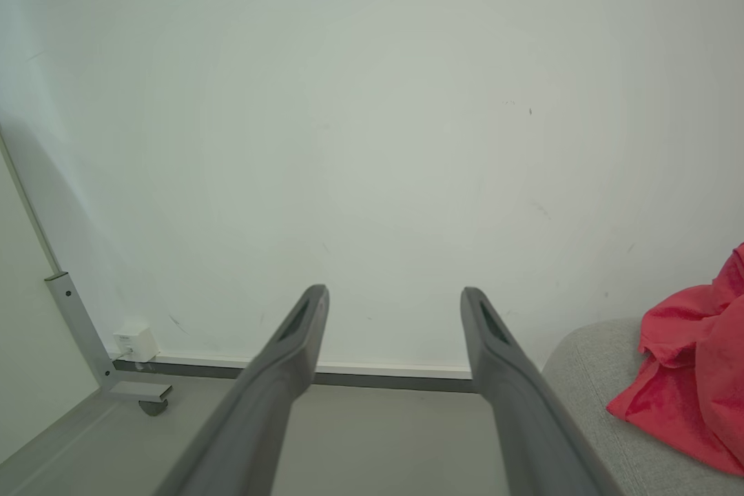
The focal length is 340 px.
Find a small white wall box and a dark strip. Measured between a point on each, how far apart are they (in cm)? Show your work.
Small white wall box: at (134, 338), depth ~ 88.3 cm
Dark strip: at (171, 369), depth ~ 94.6 cm
Offset across the image ~ 11.5 cm
Depth offset = 94.6 - 88.3 = 6.3 cm
Total distance = sqrt(offset across the image**2 + depth offset**2) = sqrt(11.5**2 + 6.3**2) = 13.1 cm
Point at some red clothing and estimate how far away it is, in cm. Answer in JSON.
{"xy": [740, 335], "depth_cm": 22.3}
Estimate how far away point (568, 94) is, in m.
0.516
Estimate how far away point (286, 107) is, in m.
0.613
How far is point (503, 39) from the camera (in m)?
0.505
